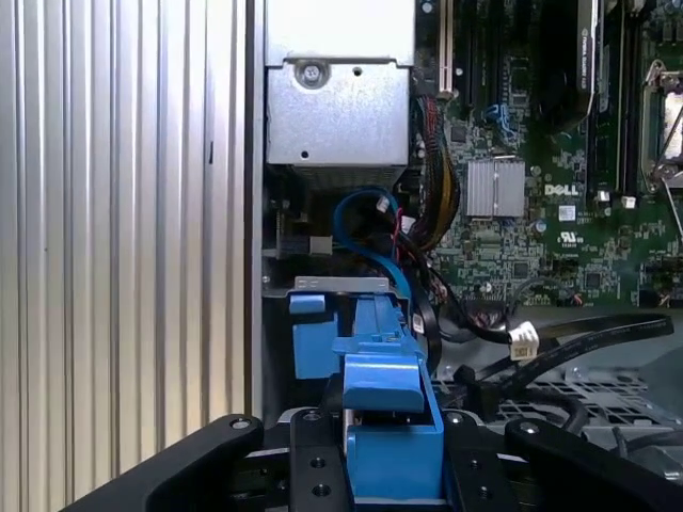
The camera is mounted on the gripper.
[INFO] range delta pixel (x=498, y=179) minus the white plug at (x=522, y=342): 11.7 centimeters
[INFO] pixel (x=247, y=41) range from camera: 18.4 centimeters
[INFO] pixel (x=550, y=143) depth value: 32.5 centimeters
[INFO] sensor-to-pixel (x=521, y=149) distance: 32.6 centimeters
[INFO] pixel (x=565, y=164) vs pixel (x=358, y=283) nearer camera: Pixel (x=358, y=283)
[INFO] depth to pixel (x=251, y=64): 18.1 centimeters
